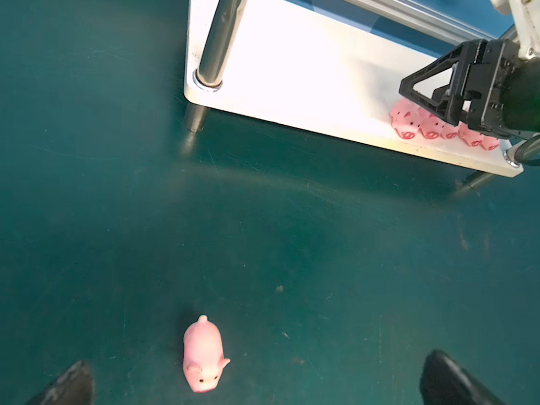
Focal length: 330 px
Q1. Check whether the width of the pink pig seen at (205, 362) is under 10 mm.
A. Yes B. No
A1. B. No

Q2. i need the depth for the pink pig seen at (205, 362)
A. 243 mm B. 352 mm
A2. A. 243 mm

